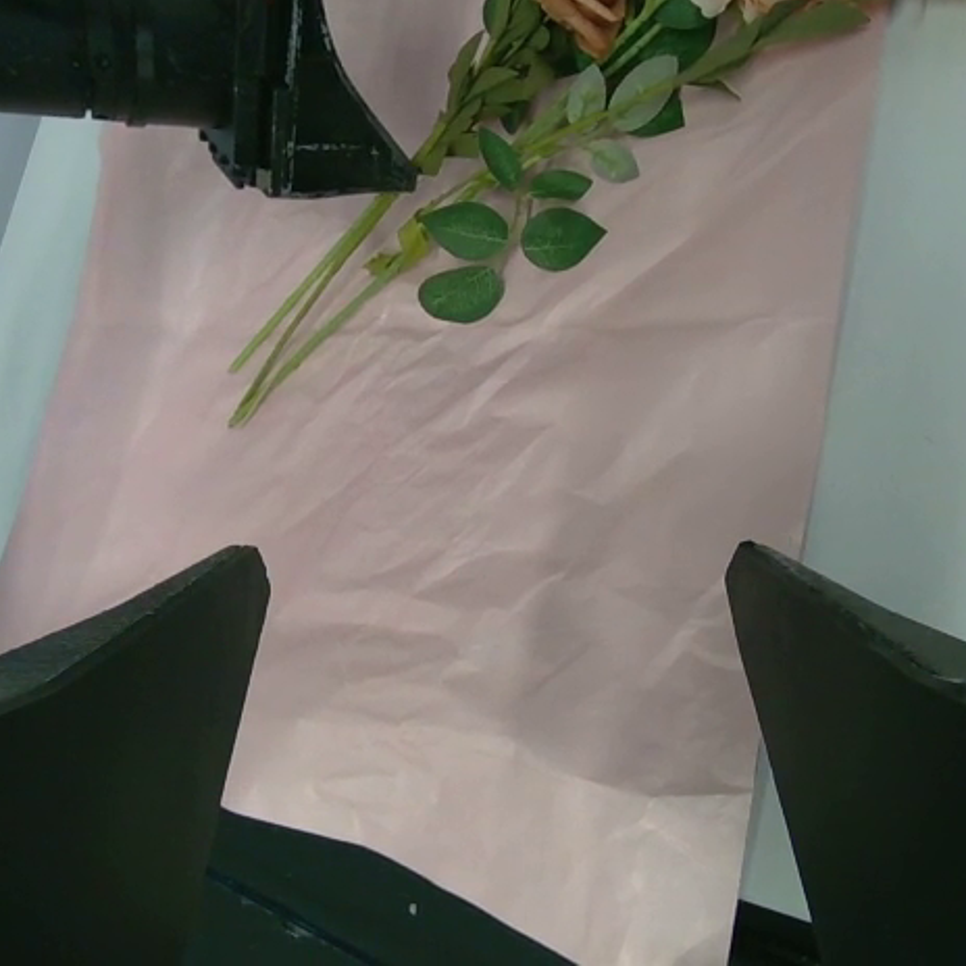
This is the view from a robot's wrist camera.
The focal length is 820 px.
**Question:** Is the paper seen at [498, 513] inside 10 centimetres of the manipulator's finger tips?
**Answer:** no

